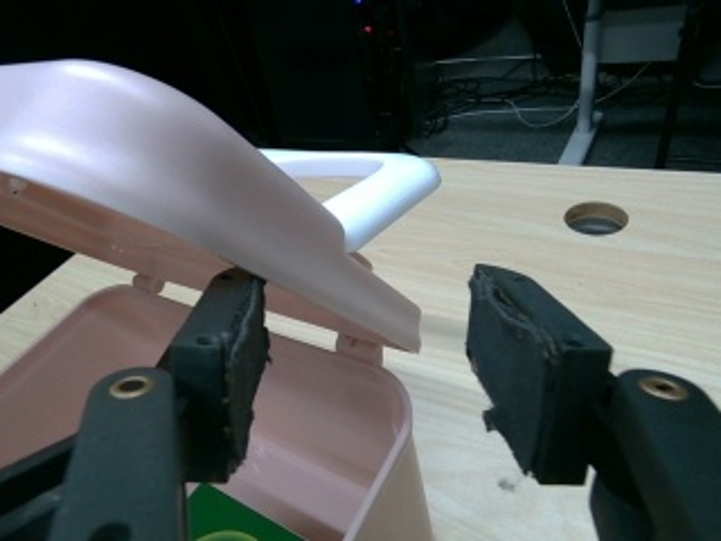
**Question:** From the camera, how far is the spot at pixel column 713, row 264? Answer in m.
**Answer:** About 0.375 metres from the camera.

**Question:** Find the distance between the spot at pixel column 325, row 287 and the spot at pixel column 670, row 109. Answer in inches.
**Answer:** I'd say 50.0 inches.

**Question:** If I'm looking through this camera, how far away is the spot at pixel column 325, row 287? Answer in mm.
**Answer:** It's 113 millimetres away.

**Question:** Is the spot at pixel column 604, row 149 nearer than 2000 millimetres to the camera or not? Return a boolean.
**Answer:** True

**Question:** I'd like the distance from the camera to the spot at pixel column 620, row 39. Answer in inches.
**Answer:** It's roughly 56.6 inches from the lens.

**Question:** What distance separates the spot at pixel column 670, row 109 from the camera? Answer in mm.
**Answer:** Close to 1120 millimetres.

